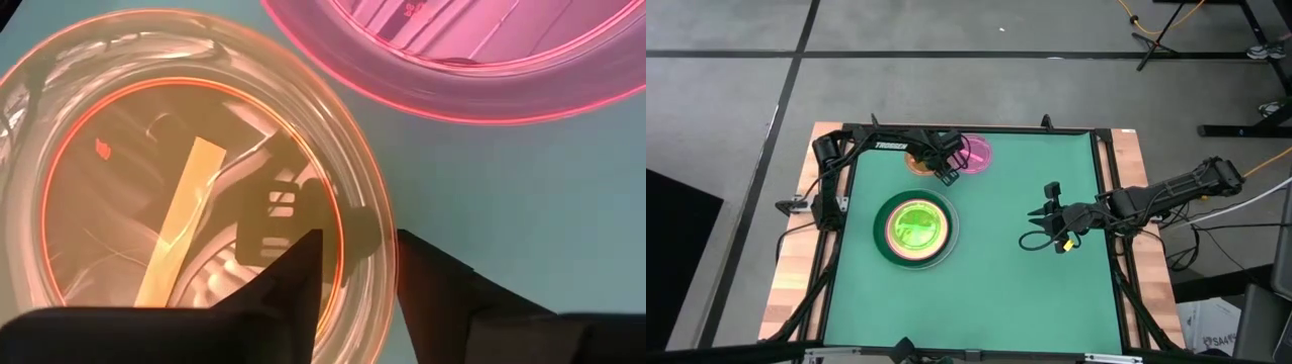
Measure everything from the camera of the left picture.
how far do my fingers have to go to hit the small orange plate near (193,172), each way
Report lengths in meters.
left: 0.057, up: 0.020 and forward: 0.013
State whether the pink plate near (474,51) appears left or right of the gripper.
right
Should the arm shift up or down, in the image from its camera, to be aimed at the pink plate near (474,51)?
up
